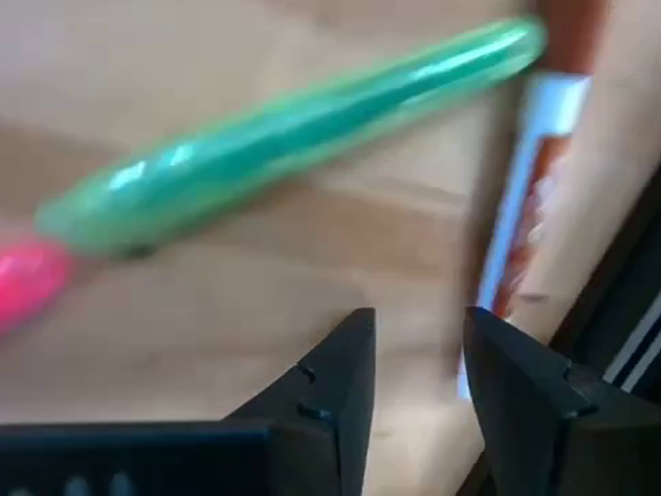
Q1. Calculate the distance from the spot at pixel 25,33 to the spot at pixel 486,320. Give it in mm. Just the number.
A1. 92

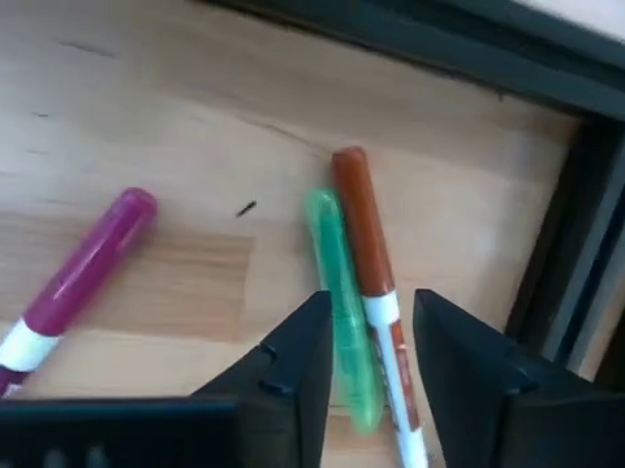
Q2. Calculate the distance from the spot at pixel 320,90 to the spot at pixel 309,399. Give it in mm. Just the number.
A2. 90

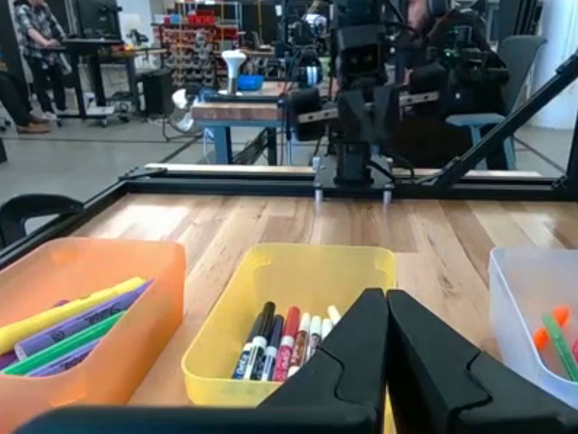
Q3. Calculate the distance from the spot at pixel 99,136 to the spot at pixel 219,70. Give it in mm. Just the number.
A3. 1511

